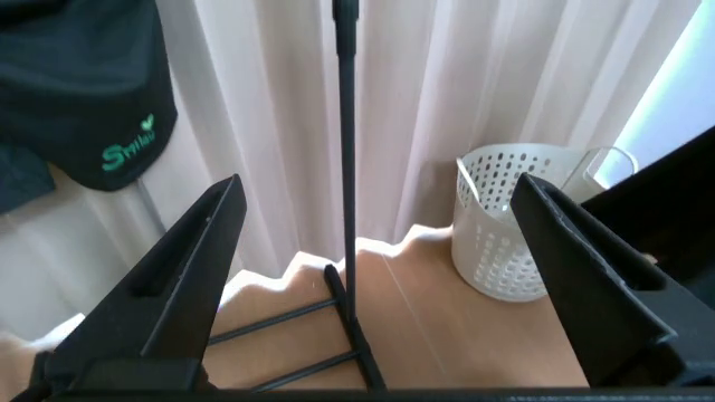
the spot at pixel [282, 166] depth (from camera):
863 millimeters
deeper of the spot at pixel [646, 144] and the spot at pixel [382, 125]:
the spot at pixel [646, 144]
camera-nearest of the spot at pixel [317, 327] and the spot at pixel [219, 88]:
the spot at pixel [219, 88]
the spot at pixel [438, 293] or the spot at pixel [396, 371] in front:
the spot at pixel [396, 371]
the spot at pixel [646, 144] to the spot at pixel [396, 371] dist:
1011 millimeters
